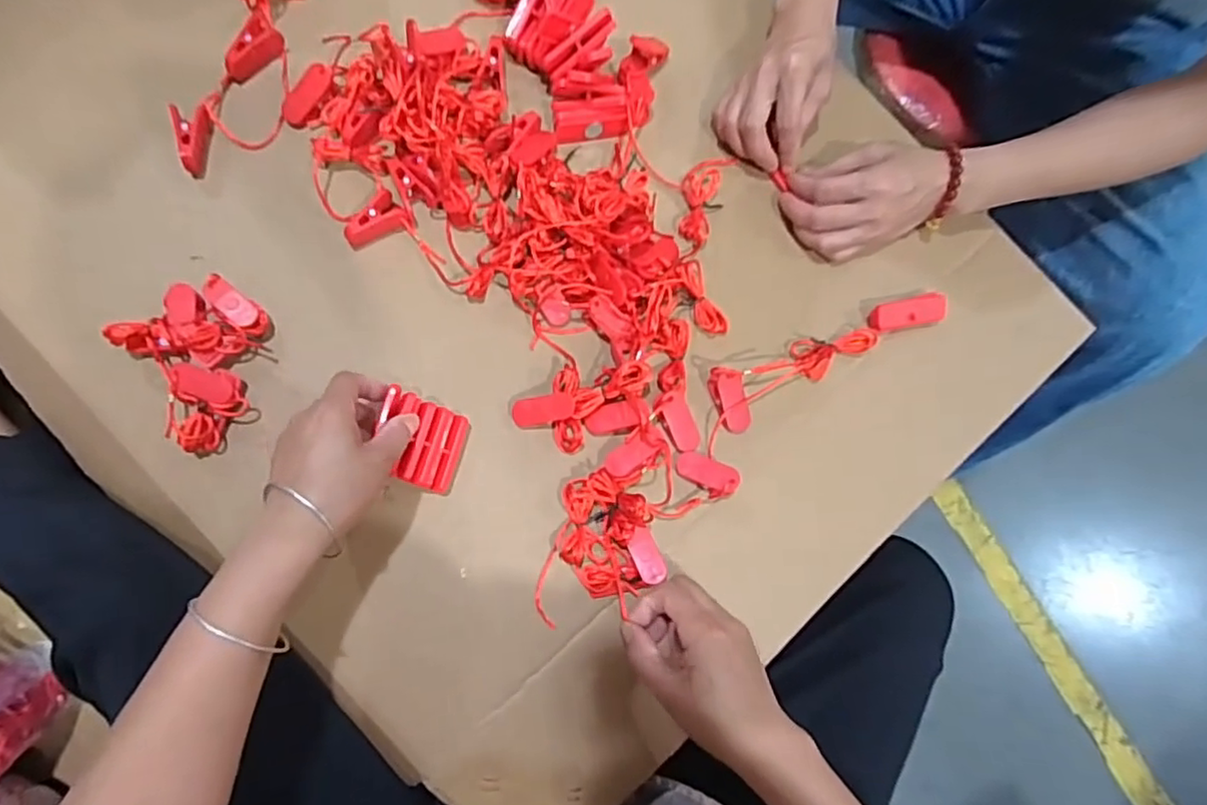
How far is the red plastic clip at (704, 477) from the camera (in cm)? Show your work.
Edge pixels: (676, 457), (736, 489)
True span ≈ 5.1 cm
Span in pixels = √((736 − 676)² + (489 − 457)²) = 68 px
Focal length ≈ 630 px
Distance from the camera = focal length × true span / span in pixels = 630 × 5.1 / 68 = 47.2 cm
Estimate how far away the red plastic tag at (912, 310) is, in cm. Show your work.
Edge pixels: (867, 321), (947, 305)
True span ≈ 6.5 cm
Span in pixels = √((947 − 867)² + (321 − 305)²) = 82 px
Distance from the camera = focal length × true span / span in pixels = 630 × 6.5 / 82 = 49.9 cm
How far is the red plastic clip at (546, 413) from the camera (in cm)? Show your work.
Edge pixels: (511, 416), (574, 406)
True span ≈ 4.8 cm
Span in pixels = √((574 − 511)² + (416 − 406)²) = 64 px
Distance from the camera = focal length × true span / span in pixels = 630 × 4.8 / 64 = 47.2 cm
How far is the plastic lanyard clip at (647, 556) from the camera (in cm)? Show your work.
Edge pixels: (636, 527), (659, 584)
True span ≈ 4.5 cm
Span in pixels = √((659 − 636)² + (584 − 527)²) = 61 px
Distance from the camera = focal length × true span / span in pixels = 630 × 4.5 / 61 = 46.5 cm
